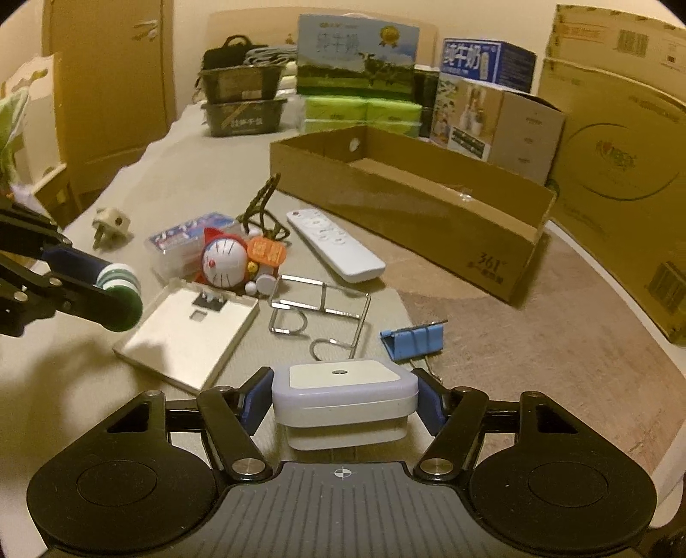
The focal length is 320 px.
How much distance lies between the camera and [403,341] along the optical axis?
0.213m

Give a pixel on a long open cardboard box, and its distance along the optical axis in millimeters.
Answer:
[429,215], 282 millimeters

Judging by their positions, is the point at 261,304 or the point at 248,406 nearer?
the point at 248,406

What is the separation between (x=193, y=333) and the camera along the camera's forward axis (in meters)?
0.218

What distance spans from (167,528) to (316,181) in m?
0.361

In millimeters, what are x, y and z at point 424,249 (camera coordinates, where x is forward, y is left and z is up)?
(305, -80, 46)

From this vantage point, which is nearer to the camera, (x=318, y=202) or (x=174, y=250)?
(x=174, y=250)

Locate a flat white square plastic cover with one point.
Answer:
(188, 332)

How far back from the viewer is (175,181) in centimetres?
43.6

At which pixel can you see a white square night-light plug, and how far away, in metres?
(344,390), 0.109 metres

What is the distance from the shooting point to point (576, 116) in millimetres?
332

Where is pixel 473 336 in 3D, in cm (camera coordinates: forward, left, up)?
(24.0, -10.4, -3.1)

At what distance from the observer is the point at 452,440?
67mm

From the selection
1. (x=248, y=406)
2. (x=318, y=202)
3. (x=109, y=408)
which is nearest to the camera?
(x=248, y=406)

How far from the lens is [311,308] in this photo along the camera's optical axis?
249 millimetres

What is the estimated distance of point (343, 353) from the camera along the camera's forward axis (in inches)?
8.70

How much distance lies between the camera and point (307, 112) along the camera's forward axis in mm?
580

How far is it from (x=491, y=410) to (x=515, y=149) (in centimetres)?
45.0

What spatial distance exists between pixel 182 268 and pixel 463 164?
15.81 inches

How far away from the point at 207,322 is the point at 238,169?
0.342 metres
